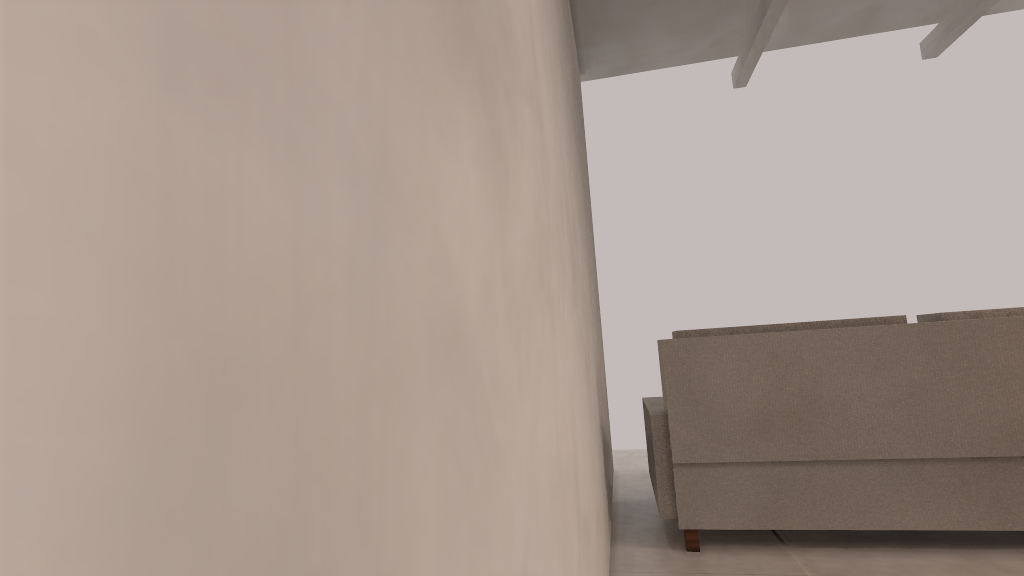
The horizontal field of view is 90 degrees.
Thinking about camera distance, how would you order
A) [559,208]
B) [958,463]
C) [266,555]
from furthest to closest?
[958,463], [559,208], [266,555]

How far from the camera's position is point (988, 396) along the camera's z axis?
7.174 ft

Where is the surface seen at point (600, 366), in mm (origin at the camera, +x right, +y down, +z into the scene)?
(563, 499, 3268)

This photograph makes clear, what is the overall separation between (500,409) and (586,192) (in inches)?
123.49

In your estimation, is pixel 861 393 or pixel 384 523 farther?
pixel 861 393

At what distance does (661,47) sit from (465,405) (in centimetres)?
440.8

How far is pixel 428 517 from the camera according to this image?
1.064 ft

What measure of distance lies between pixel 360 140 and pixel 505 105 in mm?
486

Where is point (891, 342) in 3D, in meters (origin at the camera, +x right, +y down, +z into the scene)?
(1.686, 0.242, 2.283)

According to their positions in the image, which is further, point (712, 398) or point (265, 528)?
point (712, 398)

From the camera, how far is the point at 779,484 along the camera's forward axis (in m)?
2.324

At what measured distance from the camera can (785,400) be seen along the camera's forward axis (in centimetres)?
234.3

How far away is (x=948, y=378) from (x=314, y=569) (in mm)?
2833

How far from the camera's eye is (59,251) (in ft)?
0.397

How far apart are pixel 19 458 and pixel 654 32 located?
4467 millimetres

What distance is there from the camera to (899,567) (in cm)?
208.5

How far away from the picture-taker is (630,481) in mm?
3675

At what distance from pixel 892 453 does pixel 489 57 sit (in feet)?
8.290

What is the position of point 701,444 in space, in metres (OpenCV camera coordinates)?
(0.883, 0.729, 2.395)

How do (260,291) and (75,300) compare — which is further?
(260,291)

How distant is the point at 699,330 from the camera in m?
2.538

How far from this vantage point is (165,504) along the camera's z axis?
0.468ft

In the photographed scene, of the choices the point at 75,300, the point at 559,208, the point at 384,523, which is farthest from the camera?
the point at 559,208
